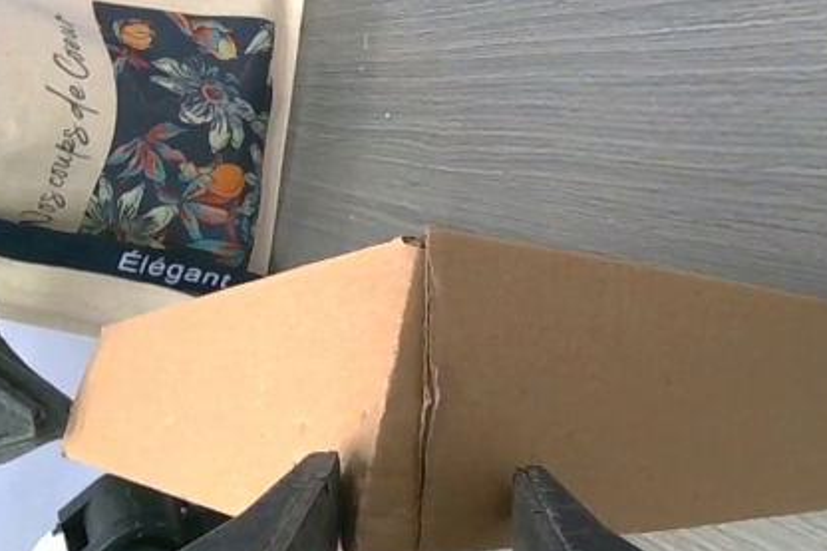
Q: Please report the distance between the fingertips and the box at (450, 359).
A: 22 millimeters
